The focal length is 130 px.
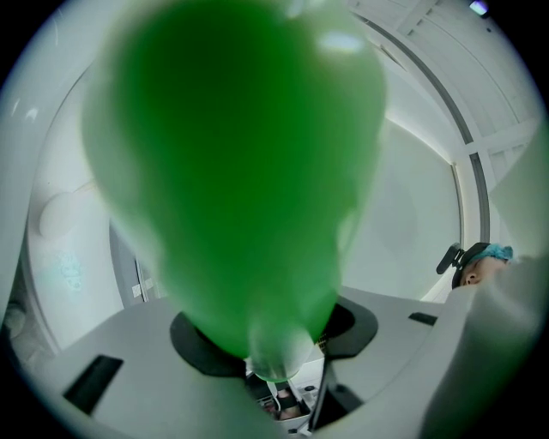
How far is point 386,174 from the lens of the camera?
13.05 inches

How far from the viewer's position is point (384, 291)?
0.988 feet

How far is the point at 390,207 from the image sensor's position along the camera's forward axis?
12.73 inches

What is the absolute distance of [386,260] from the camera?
30.7cm

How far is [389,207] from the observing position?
322mm

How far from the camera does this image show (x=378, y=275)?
11.73 inches

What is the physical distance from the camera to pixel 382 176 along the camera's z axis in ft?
1.069
